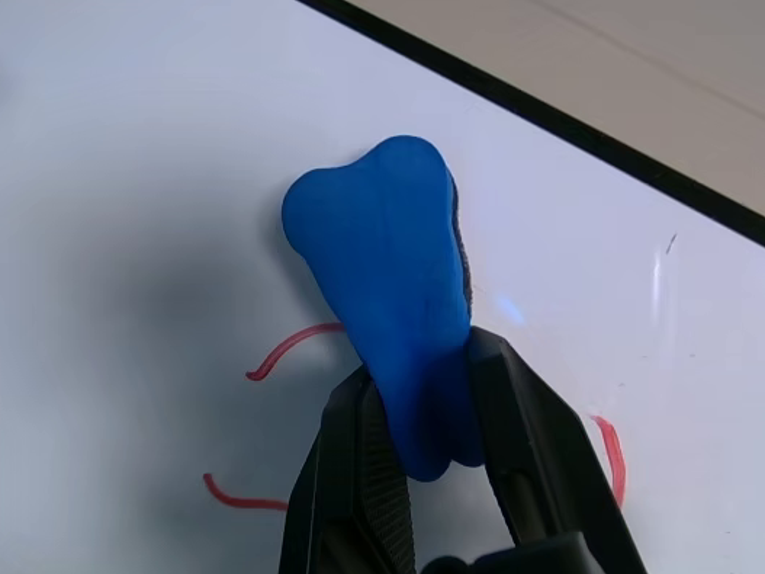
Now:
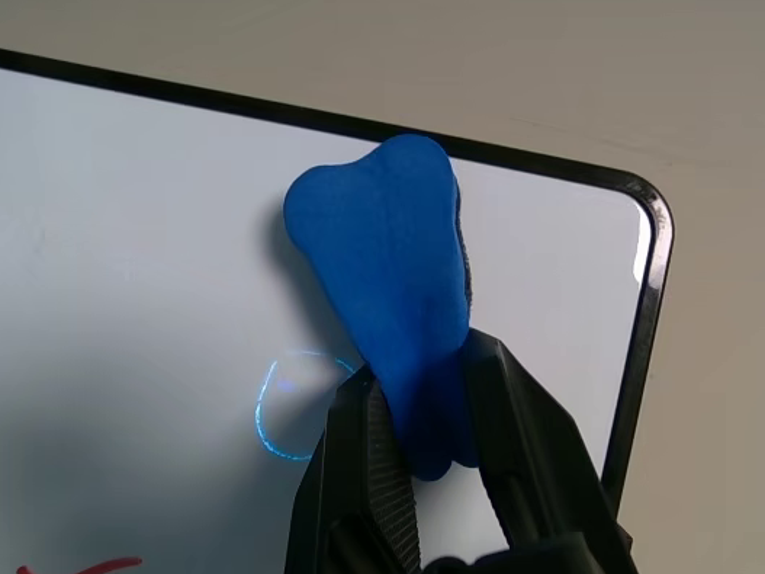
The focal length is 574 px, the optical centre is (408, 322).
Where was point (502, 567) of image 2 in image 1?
on the gripper
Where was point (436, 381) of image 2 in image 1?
moved
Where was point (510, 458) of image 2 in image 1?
on the gripper
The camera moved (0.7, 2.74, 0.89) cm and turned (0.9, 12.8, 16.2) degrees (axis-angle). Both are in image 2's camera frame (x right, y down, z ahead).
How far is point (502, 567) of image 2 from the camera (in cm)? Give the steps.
Match in image 1: it moves with the camera, so can't triangulate
Estimated depth: about 6.5 cm
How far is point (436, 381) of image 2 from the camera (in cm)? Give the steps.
Match in image 1: it moved, so can't triangulate
Estimated depth: about 13.3 cm
